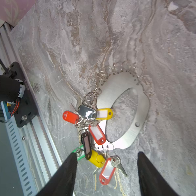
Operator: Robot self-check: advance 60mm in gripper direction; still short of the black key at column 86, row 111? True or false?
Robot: True.
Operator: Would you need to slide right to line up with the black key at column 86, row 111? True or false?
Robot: False.
